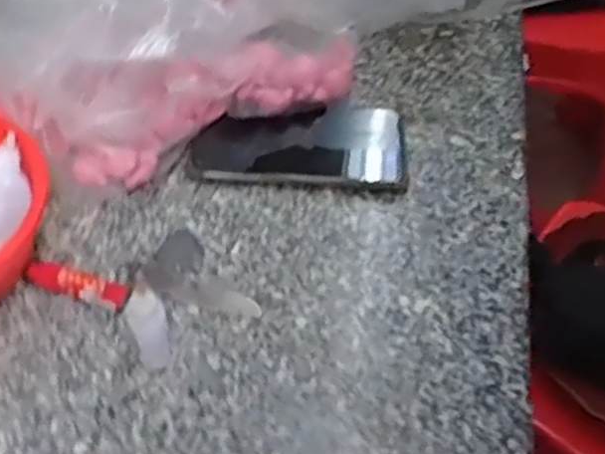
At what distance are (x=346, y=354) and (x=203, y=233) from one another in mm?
130

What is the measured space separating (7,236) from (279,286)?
0.612ft

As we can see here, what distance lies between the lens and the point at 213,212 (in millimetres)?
567

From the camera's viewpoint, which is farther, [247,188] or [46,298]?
[247,188]

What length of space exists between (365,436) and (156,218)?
0.204 meters

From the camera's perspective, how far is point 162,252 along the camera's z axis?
0.544 metres

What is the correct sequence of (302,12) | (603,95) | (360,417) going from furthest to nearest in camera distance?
(603,95) > (302,12) > (360,417)

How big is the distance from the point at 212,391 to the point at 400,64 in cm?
33.3

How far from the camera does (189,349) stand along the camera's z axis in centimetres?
50.6

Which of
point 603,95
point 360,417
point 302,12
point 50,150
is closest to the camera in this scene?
point 360,417

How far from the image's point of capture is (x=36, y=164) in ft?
1.634

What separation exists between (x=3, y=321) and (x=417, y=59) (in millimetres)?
406

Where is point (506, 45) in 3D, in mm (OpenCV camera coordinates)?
(174, -160, 685)

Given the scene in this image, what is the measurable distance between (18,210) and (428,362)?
27.9 cm

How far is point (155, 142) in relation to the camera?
57.9cm

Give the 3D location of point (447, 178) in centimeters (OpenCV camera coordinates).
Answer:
(10.5, -3.9, 60.1)

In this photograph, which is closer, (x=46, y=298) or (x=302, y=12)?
(x=46, y=298)

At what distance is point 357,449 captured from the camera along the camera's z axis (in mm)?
479

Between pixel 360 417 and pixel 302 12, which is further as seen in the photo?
pixel 302 12

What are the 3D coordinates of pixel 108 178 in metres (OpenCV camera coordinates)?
(-0.147, -0.036, 0.563)

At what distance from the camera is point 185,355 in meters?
0.504

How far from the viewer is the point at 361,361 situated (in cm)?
51.0

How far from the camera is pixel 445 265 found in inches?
21.92
